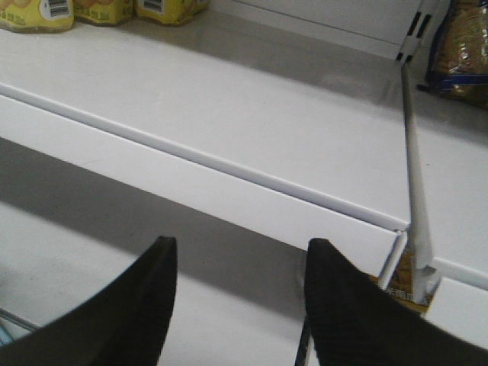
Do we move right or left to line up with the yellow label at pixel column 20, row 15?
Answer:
left
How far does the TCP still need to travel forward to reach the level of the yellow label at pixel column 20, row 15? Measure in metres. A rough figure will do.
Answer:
0.25
